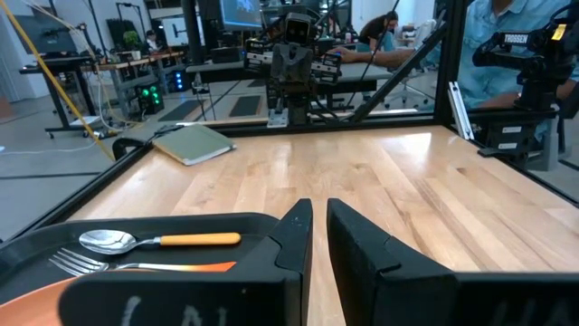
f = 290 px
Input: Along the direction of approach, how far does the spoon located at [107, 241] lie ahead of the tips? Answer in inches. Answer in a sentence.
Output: Along where the gripper points, the separation between its tips and the spoon located at [107, 241] is 8 inches.
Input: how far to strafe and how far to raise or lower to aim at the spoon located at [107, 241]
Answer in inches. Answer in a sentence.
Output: Centering the claw on the spoon located at [107, 241] means moving it 9 inches to the left and 6 inches down.
